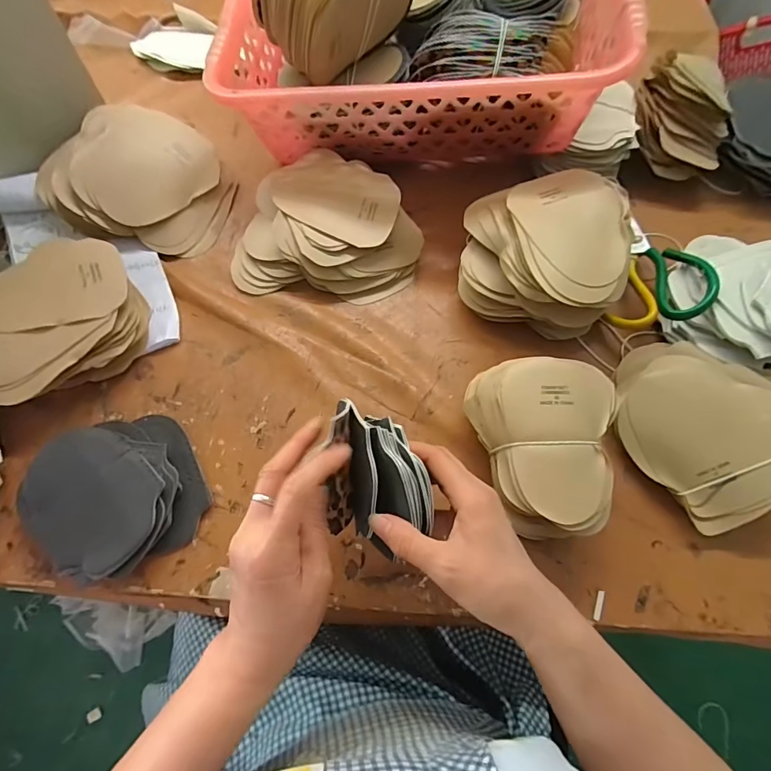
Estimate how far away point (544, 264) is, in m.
0.393
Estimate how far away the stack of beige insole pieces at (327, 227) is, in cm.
49.0
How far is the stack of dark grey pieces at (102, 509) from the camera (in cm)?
38.4
